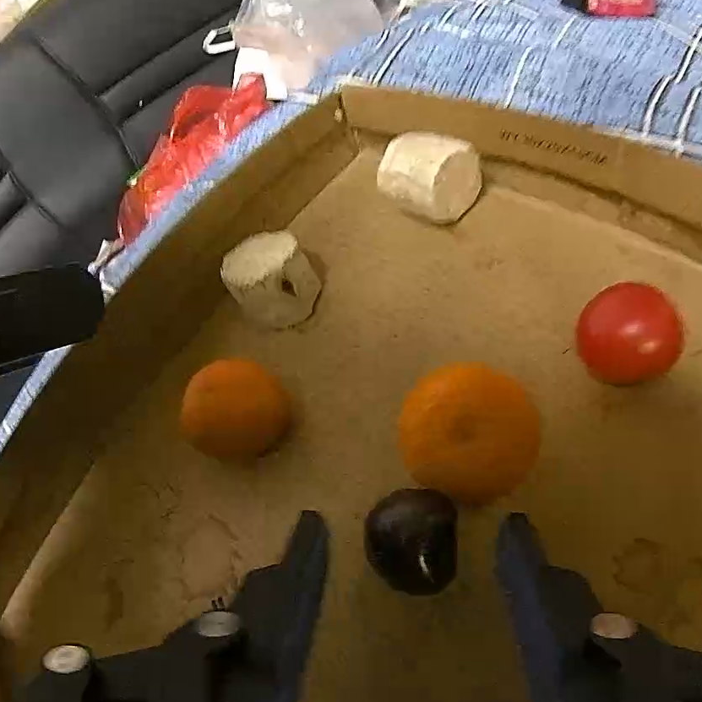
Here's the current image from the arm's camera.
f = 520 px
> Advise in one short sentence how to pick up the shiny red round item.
Grip it gently around its sides so that its skin doesn't get squashed or split.
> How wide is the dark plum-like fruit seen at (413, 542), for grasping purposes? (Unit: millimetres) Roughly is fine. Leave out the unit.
23
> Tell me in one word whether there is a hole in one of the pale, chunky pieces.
Yes
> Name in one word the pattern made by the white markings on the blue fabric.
Lines
